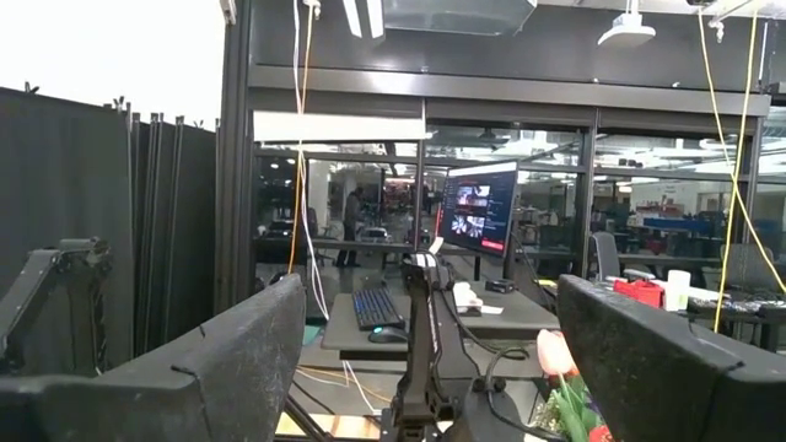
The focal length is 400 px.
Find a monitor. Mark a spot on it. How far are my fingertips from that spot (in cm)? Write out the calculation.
Where the fingertips would meet: at (439, 289), depth ≈ 10.9 cm
Monitor: at (479, 194), depth ≈ 142.6 cm
Ahead = object depth − fingertip depth = 142.6 − 10.9 = 131.7 cm
Right of the fingertips ≈ 27.1 cm
Down from the fingertips ≈ -11.4 cm
Distance = √(ahead² + right² + down²) = √(131.7² + 27.1² + (-11.4)²) = 134.9 cm
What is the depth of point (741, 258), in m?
3.353
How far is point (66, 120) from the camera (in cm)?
196.6
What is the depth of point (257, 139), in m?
3.514
